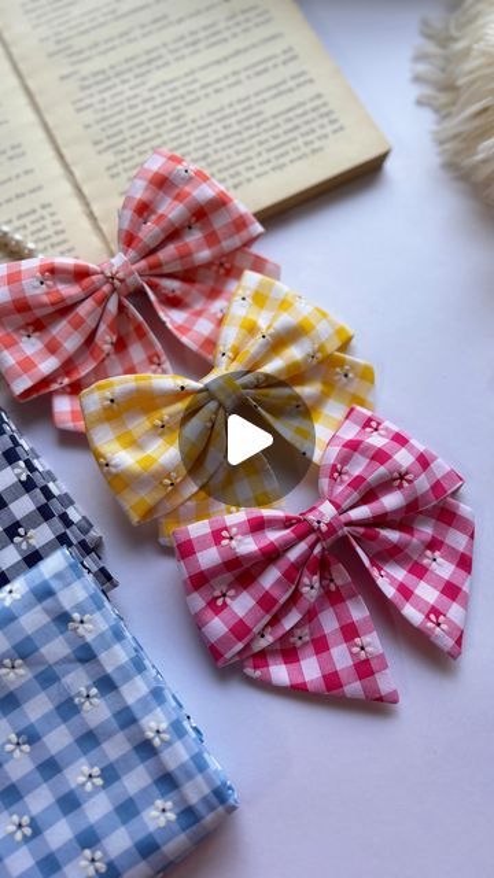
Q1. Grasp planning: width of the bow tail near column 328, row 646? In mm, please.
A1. About 53 mm across.

